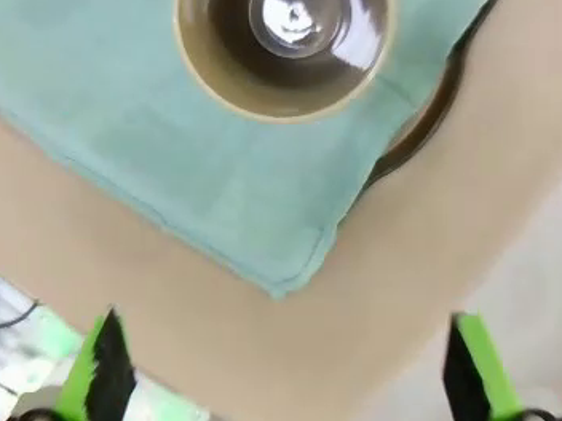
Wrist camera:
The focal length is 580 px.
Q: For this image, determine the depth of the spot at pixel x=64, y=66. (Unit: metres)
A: About 0.381 metres.
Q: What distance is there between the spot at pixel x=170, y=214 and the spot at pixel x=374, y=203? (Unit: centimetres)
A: About 14.7 centimetres.
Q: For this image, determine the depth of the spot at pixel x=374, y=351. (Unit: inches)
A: About 17.8 inches.
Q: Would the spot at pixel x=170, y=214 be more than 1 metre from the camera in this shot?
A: No.
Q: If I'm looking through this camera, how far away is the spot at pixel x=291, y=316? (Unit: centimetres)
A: About 44.6 centimetres.
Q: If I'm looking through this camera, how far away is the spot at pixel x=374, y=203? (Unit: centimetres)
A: About 40.8 centimetres.
